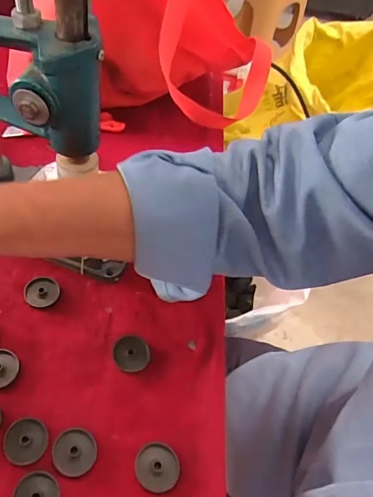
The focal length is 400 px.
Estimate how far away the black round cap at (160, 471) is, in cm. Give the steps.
Opposite edges: (156, 442), (156, 494)
Real span: about 4.0 cm
Span in pixels = 494 - 442 = 52 px
Depth = focal length * real span / span in pixels = 400 * 4.0 / 52 = 30.8 cm
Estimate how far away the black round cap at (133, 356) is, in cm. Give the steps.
Opposite edges: (112, 354), (151, 354)
Real span: about 3.5 cm
Span in pixels = 151 - 112 = 39 px
Depth = focal length * real span / span in pixels = 400 * 3.5 / 39 = 35.9 cm
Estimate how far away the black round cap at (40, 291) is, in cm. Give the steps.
Opposite edges: (23, 292), (60, 292)
Real span: about 3.6 cm
Span in pixels = 60 - 23 = 37 px
Depth = focal length * real span / span in pixels = 400 * 3.6 / 37 = 38.9 cm
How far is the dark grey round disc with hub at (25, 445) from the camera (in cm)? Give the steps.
Opposite edges: (25, 418), (25, 466)
Real span: about 3.7 cm
Span in pixels = 466 - 418 = 48 px
Depth = focal length * real span / span in pixels = 400 * 3.7 / 48 = 30.8 cm
